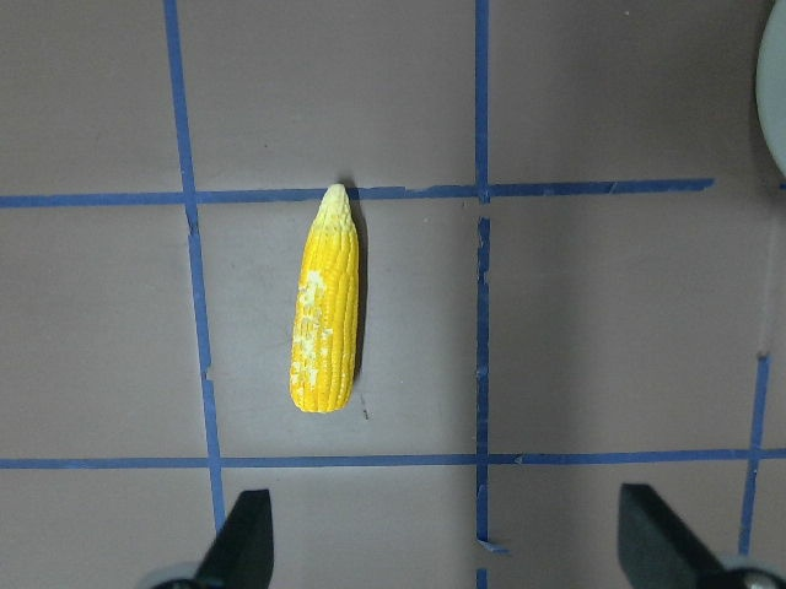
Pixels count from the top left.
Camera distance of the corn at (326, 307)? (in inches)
15.4 inches
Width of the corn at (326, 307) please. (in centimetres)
4.2 centimetres
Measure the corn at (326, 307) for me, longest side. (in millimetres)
162 millimetres
